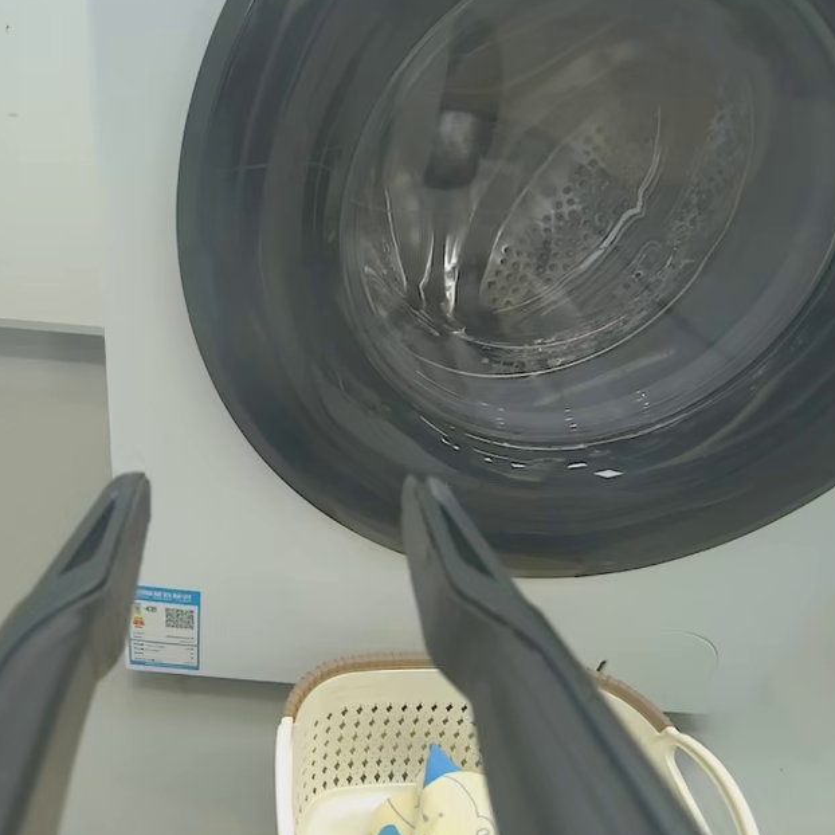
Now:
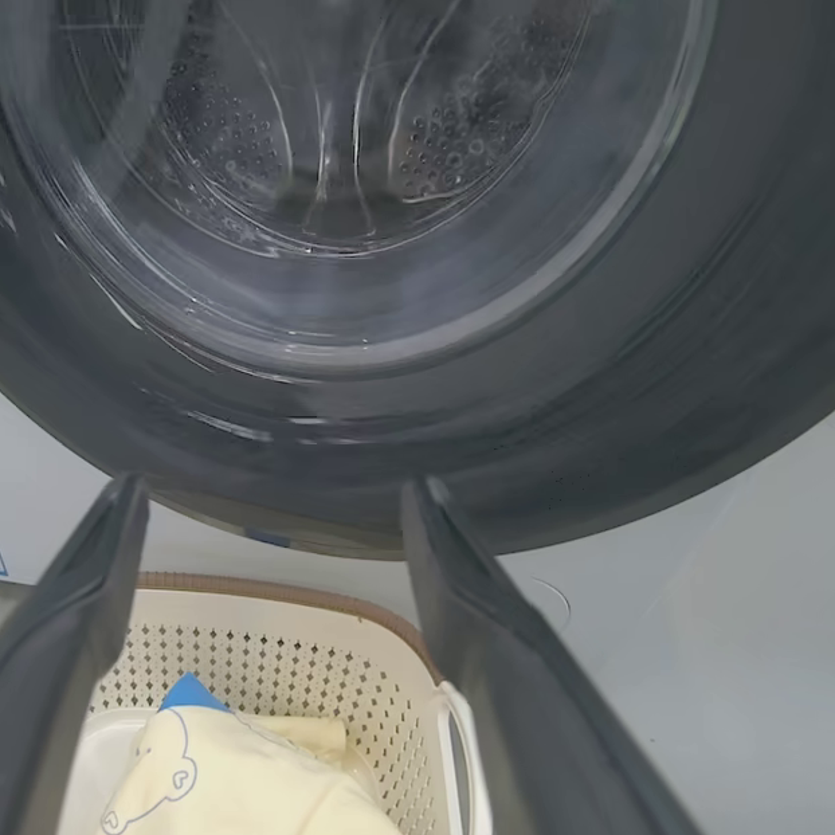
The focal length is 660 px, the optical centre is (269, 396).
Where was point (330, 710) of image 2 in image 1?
hidden
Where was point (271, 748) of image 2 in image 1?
hidden
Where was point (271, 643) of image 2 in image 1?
hidden
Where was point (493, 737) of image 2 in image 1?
on the gripper
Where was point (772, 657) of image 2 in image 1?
out of view
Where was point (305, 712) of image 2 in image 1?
hidden
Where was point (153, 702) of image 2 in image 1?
[375, 779]
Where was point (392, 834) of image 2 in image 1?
out of view
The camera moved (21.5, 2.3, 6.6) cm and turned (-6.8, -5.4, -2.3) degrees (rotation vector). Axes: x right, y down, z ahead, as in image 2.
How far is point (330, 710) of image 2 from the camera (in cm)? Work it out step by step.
Match in image 1: hidden, so can't triangulate
Depth ≈ 48.0 cm
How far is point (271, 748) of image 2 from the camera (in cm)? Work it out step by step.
Match in image 1: hidden, so can't triangulate
Depth ≈ 38.9 cm
